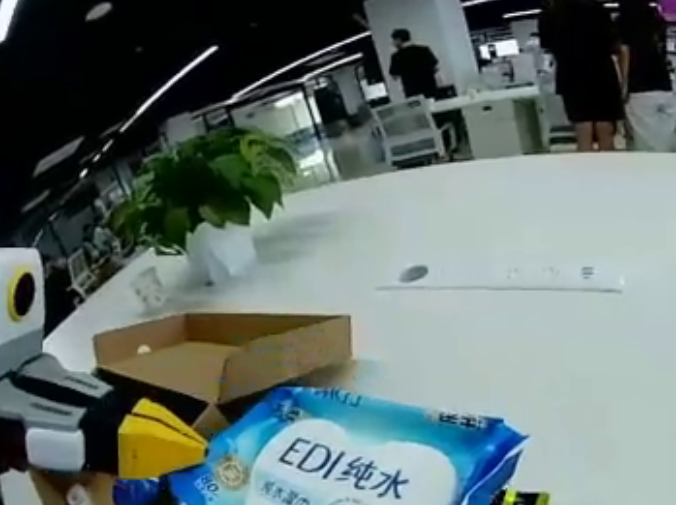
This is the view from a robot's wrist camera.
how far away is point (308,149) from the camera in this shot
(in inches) 239.2 inches
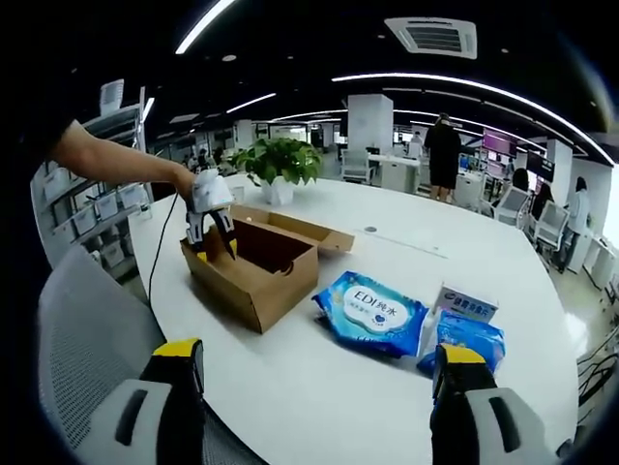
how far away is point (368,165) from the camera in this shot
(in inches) 123.6 inches
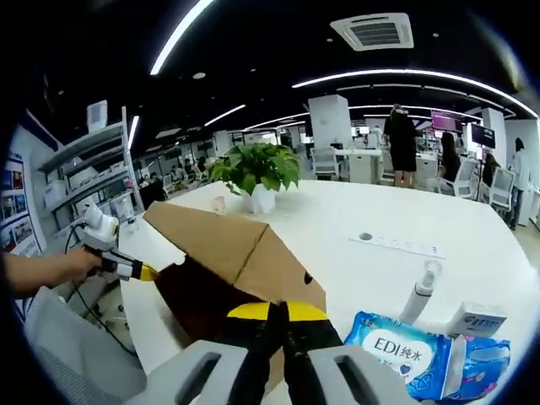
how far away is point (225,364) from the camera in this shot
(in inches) 1.8 inches
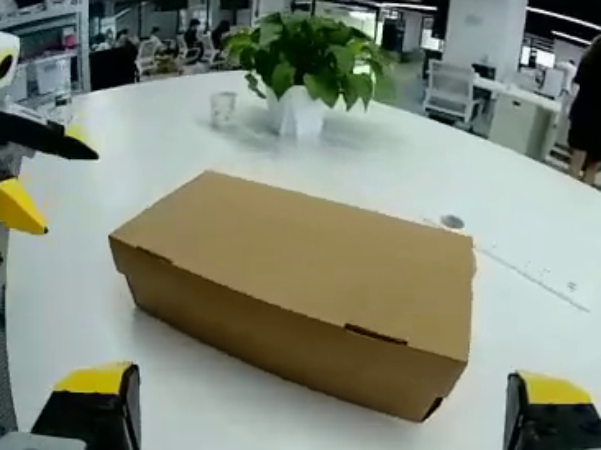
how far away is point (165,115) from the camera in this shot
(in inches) 37.5 inches
